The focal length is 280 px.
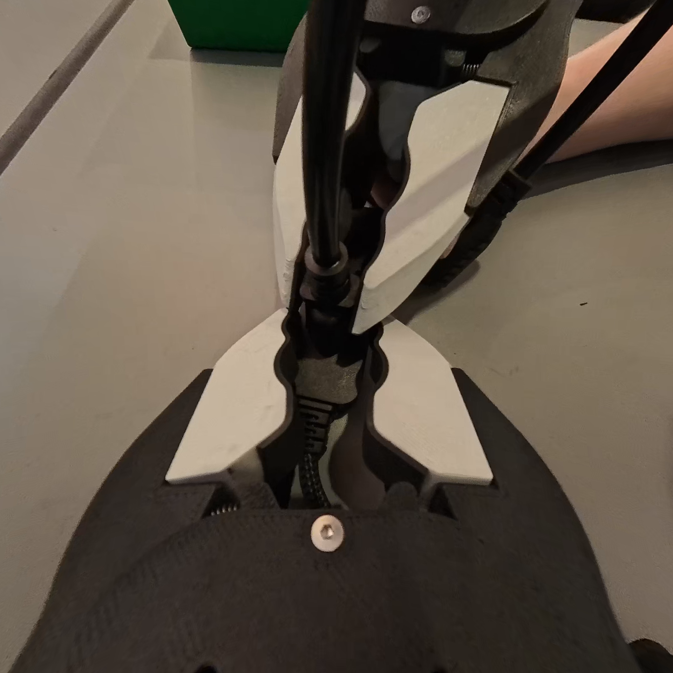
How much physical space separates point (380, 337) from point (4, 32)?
52.2cm

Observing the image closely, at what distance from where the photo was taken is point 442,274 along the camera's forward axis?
16.2 cm

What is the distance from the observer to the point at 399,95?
0.115 m

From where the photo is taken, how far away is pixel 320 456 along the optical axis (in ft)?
0.431

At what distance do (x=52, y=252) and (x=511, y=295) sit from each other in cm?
30.0

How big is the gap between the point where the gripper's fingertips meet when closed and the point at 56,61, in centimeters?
39.7

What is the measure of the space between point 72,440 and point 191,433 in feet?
0.412

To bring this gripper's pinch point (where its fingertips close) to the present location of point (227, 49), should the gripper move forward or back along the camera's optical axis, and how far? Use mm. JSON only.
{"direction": "forward", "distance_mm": 135}

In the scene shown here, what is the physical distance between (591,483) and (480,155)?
155mm

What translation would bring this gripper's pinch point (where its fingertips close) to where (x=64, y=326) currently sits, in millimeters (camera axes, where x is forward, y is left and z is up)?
(25, 162, -3)

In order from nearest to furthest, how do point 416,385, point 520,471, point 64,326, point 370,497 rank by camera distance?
point 520,471 → point 416,385 → point 370,497 → point 64,326

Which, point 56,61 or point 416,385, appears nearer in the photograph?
point 416,385

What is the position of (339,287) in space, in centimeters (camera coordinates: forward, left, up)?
(9.8, -0.1, 1.7)

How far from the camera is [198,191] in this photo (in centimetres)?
20.9

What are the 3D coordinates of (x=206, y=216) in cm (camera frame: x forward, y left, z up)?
(20.0, 9.2, 8.5)

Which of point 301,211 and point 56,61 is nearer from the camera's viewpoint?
point 301,211

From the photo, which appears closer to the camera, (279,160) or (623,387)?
(279,160)

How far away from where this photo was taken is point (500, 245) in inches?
7.37

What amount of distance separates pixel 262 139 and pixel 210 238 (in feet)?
0.340

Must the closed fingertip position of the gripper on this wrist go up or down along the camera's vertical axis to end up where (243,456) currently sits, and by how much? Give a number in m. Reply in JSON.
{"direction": "down", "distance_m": 0.037}

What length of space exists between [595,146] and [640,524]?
0.240m

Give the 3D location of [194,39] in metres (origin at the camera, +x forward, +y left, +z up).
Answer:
(0.271, 0.136, 0.285)

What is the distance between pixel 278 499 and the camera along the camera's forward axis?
0.133m

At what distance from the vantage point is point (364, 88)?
0.099m

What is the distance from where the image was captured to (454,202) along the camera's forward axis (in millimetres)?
92

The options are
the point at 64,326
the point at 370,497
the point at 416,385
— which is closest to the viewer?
the point at 416,385

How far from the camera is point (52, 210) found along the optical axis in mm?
203
